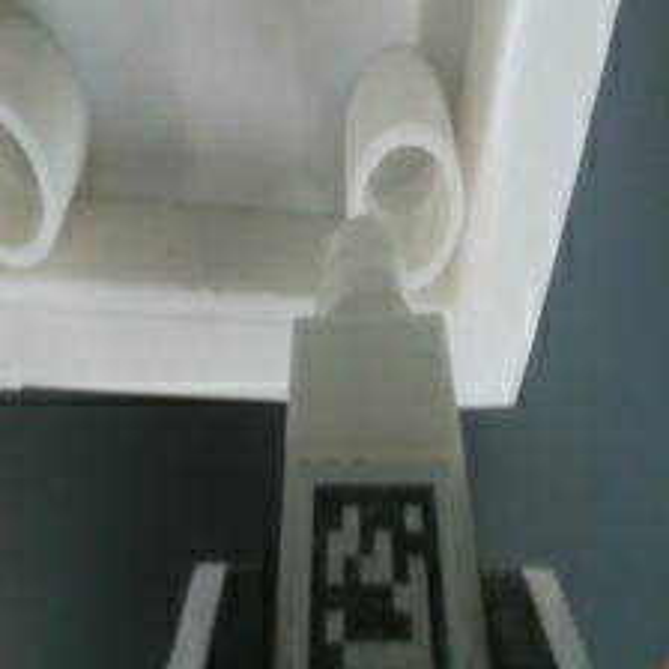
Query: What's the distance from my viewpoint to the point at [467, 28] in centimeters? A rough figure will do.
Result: 14
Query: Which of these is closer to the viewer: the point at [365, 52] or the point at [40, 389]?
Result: point at [365, 52]
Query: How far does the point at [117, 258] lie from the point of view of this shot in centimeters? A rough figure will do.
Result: 15
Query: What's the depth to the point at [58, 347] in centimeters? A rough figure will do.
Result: 15
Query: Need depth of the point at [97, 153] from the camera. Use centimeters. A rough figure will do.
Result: 15
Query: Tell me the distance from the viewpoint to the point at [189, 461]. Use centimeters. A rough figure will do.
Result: 22
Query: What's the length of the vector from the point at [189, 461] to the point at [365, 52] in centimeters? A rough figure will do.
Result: 14
